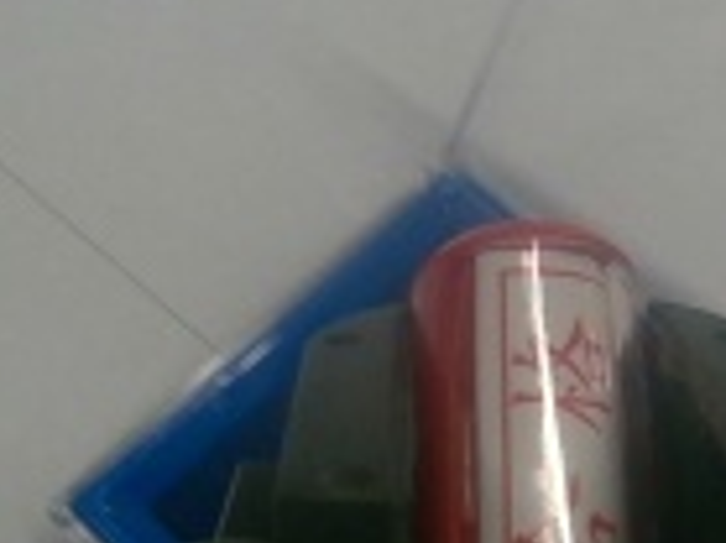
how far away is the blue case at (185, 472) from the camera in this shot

16.5 centimeters.

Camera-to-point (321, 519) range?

7.6 centimeters.

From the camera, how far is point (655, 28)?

22.9 centimeters.

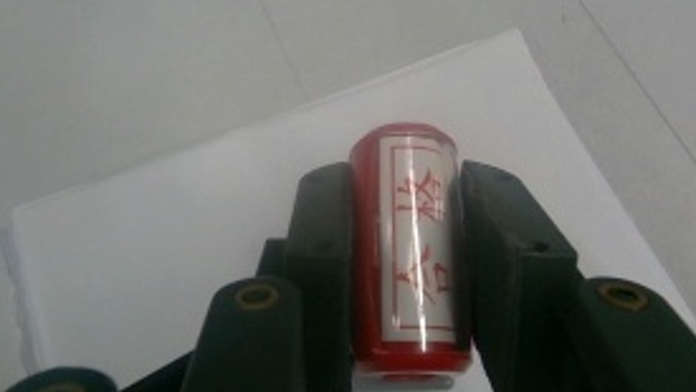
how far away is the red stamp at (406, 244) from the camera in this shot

9.3 centimeters.

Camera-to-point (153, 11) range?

16.5 centimeters.

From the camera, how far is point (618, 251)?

13.9 centimeters.

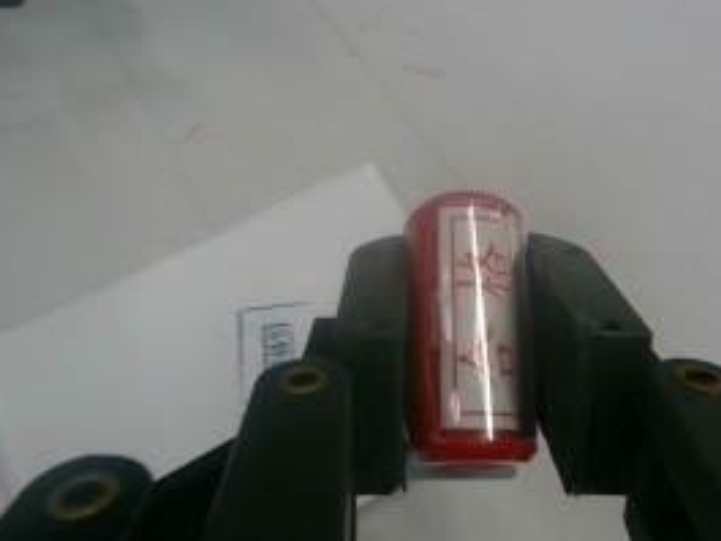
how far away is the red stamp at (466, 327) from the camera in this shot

9.2 centimeters.

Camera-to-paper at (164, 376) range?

19.4 centimeters.

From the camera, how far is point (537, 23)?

26.8 centimeters.

